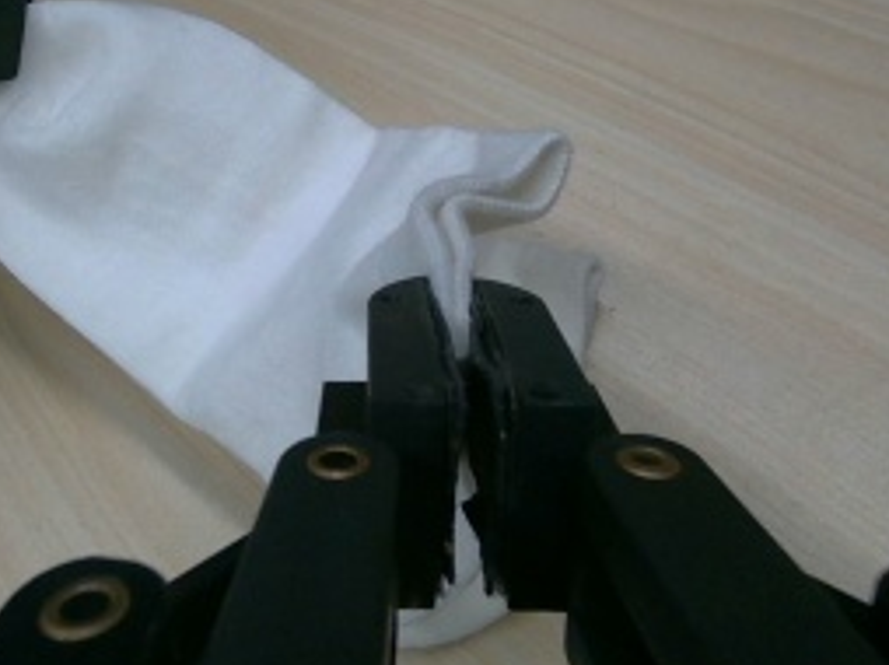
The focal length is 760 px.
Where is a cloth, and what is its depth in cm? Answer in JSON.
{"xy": [187, 197], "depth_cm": 17.3}
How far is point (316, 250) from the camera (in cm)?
16.9
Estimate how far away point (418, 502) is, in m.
0.077
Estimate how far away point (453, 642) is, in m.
0.150
